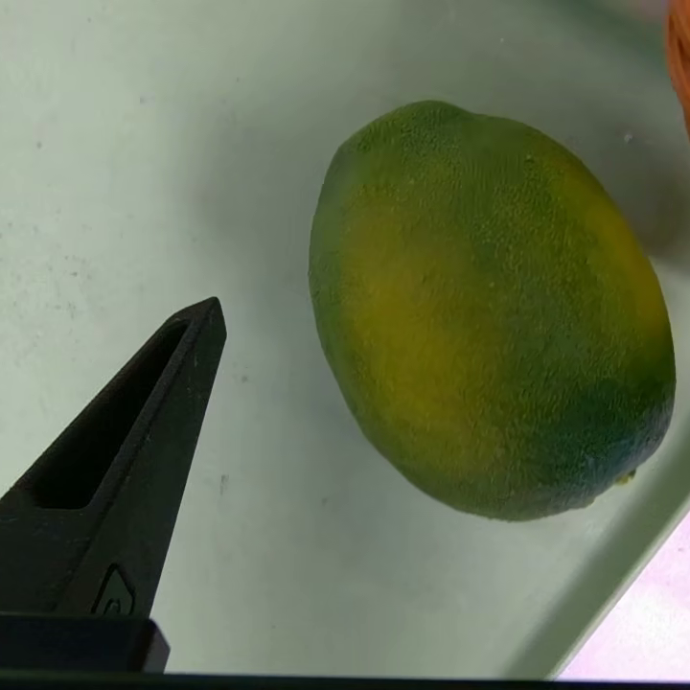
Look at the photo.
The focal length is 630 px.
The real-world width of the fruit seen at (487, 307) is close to six centimetres.
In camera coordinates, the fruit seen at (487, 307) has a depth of ten centimetres.
